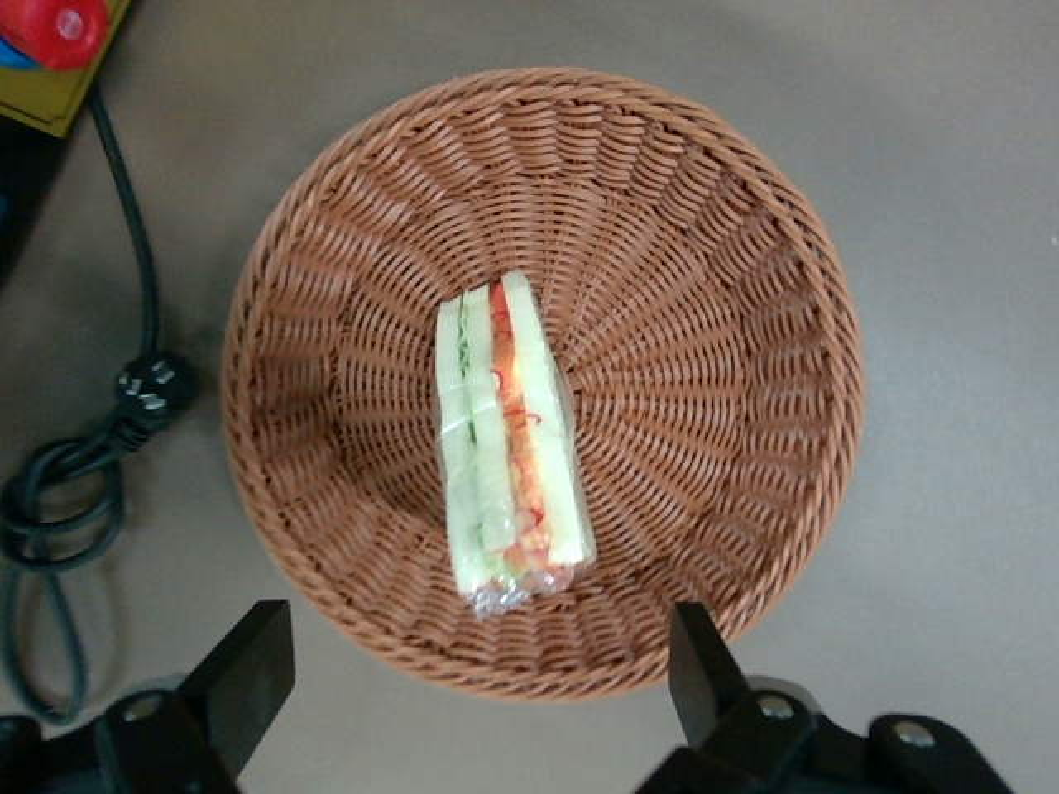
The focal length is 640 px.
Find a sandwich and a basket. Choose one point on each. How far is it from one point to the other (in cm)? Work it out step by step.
Sandwich: at (505, 444), depth ~ 25.2 cm
Basket: at (728, 298), depth ~ 32.7 cm
Gap in the image plane ~ 13.1 cm
Depth gap = 32.7 - 25.2 = 7.5 cm
Straight-line distance = sqrt(gap in the image plane**2 + depth gap**2) = sqrt(13.1**2 + 7.5**2) = 15.1 cm
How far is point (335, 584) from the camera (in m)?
0.309
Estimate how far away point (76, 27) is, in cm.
26.8
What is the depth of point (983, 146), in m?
0.332
